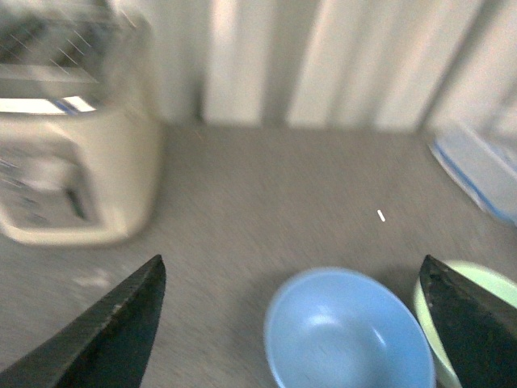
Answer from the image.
Sideways move to line up with the blue bowl near (338,331), please.
a) 77 mm right
b) 77 mm left
a) 77 mm right

Whether the green bowl near (483,276) is to the gripper's right.
a) No
b) Yes
b) Yes

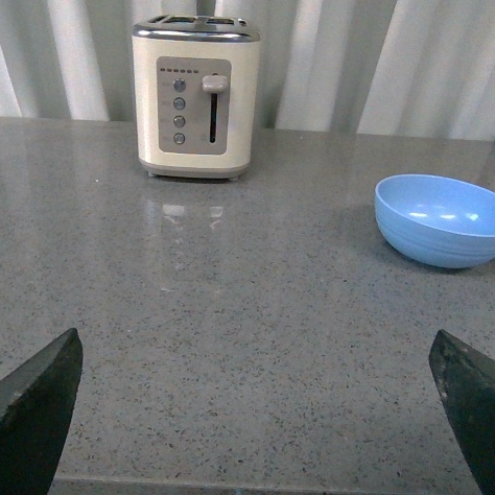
Sideways move to line up with the blue bowl near (457,237), please.
a) 197 mm right
b) 197 mm left
a) 197 mm right

